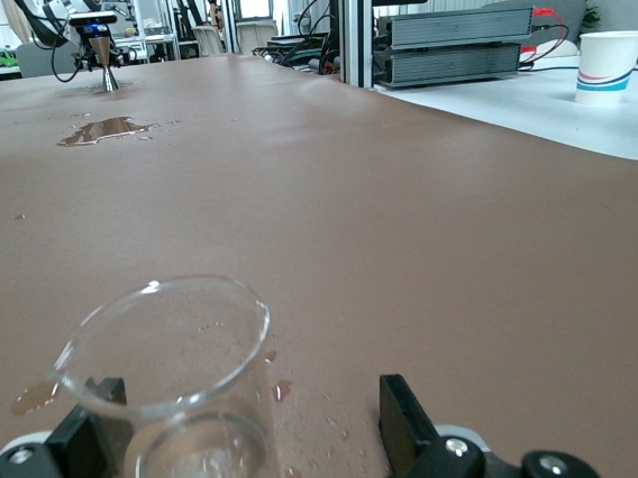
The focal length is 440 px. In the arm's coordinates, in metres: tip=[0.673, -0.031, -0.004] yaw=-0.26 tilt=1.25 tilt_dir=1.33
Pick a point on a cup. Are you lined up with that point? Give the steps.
Cup: pixel (182, 339)
Going straight down, the gripper lands at: (253, 387)
Offset right in the picture ≈ -0.033 m
Offset up in the picture ≈ 0.032 m
Picture right, in the arm's axes = (cos(yaw), sin(yaw)) = (cos(-0.26), sin(-0.26)) = (0.966, -0.257)
Picture up, in the arm's axes = (-sin(yaw), cos(yaw)) = (0.257, 0.966)
Move = offset right × picture right + offset up × picture up = -0.033 × (0.966, -0.257) + 0.032 × (0.257, 0.966) = (-0.024, 0.039) m
Goal = tip + move = (0.673, -0.031) + (-0.024, 0.039) = (0.649, 0.008) m
Length of the move = √((-0.024)² + 0.039²) = 0.046 m
Lined up (within 0.02 m)? 0.046 ≥ 0.02, so no
